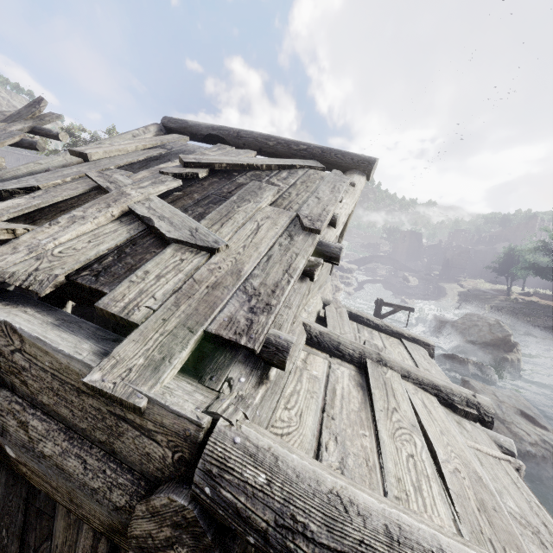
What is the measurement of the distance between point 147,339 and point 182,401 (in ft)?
1.55

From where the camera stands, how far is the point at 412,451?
199 centimetres

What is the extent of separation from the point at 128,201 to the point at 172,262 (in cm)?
118

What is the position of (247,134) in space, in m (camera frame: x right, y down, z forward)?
(-0.62, -3.03, 5.90)

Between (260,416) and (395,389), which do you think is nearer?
(260,416)

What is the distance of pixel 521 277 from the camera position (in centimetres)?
4225

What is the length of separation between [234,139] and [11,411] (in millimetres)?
5783

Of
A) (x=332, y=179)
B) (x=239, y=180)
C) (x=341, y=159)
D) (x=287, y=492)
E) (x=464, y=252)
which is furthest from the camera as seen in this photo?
(x=464, y=252)

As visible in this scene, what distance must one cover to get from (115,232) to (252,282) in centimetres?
144

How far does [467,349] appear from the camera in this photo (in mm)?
21656

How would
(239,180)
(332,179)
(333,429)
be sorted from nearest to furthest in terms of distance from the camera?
(333,429), (239,180), (332,179)

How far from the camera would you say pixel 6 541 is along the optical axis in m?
1.77

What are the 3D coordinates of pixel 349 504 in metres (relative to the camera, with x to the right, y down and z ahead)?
(0.33, 1.03, 1.25)

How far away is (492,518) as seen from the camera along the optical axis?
169 centimetres

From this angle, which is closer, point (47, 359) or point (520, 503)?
point (47, 359)

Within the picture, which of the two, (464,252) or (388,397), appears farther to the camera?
(464,252)

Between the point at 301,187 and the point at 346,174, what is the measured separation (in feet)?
4.86

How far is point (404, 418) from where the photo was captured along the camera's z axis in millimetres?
2352

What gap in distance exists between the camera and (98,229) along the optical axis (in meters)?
2.62

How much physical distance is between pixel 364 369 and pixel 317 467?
2033mm

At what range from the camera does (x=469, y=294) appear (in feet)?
151

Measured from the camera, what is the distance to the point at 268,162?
459 centimetres

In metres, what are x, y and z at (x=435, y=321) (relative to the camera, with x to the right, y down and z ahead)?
(16.29, 4.66, 28.41)
